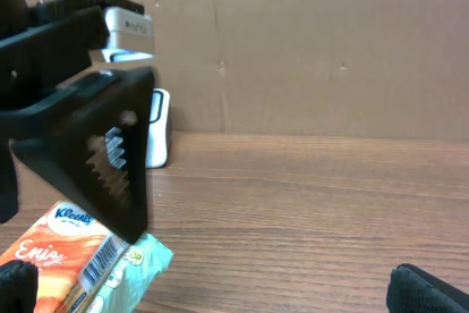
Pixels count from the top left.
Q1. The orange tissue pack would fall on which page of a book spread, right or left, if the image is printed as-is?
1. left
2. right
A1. 1

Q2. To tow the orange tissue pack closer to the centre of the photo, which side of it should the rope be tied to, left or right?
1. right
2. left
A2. 1

